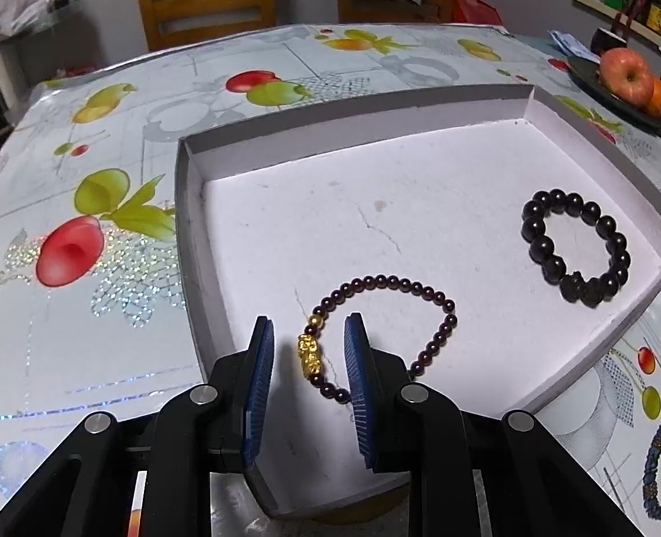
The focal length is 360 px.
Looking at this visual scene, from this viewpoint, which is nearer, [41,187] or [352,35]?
[41,187]

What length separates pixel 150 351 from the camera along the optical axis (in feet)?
0.460

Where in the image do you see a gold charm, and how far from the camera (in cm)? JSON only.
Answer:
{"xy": [310, 357], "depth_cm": 13.5}

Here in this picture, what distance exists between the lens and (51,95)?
1.009ft

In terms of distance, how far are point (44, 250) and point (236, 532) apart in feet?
0.635

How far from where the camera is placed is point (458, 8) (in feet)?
2.929

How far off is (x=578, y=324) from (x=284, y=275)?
0.156 m

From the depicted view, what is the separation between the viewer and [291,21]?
3.271ft

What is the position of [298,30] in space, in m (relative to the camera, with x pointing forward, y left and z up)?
(0.401, 0.040, 0.322)

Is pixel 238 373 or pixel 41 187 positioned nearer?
pixel 238 373

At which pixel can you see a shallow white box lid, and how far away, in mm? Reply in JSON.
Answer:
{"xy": [426, 114], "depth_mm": 233}

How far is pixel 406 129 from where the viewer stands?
0.235m

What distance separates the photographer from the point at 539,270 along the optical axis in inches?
6.79

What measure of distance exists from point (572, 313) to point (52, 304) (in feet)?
0.914

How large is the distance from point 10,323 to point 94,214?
90 millimetres

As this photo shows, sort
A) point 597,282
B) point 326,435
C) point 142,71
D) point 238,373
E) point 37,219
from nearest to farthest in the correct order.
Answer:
1. point 238,373
2. point 326,435
3. point 597,282
4. point 37,219
5. point 142,71

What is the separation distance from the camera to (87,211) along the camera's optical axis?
190 mm

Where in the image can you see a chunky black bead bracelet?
(576, 255)

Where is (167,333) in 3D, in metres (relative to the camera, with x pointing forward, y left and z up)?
(0.147, 0.073, -0.030)

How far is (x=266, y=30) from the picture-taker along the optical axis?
39.4 cm
